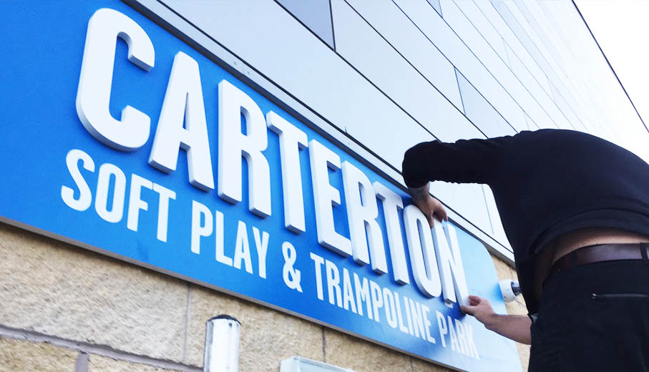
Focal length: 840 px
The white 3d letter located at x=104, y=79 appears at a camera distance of 2.58 m.
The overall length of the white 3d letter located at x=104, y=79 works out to 0.42 m.
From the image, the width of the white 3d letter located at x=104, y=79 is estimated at 0.23 m.
